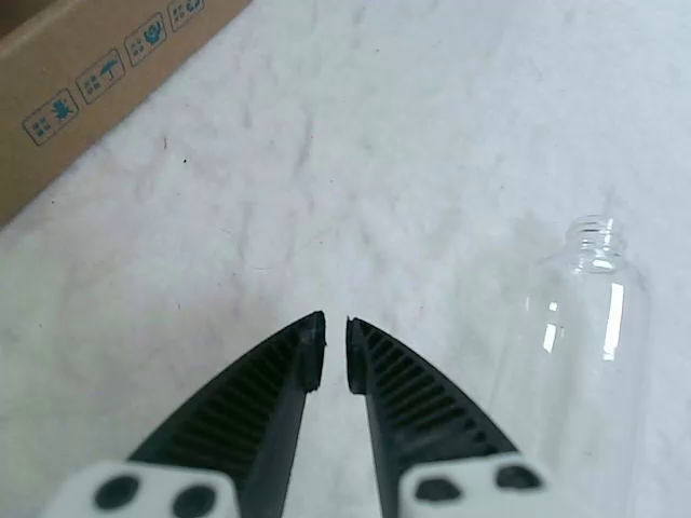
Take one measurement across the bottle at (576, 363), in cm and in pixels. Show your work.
Actual size ≈ 6.1 cm
Edge pixels: (503, 353), (644, 373)
Size in the image = sqrt((644 - 503)^2 + (373 - 353)^2) = 142 px
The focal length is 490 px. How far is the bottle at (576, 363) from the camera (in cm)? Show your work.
Depth = focal length * actual size / size in the image = 490 * 6.1 / 142 = 21.0 cm
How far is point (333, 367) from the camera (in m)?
0.185
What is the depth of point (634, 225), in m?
0.229
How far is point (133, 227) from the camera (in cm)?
19.3
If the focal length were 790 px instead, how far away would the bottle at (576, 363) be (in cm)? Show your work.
Depth = focal length * actual size / size in the image = 790 * 6.1 / 142 = 33.9 cm
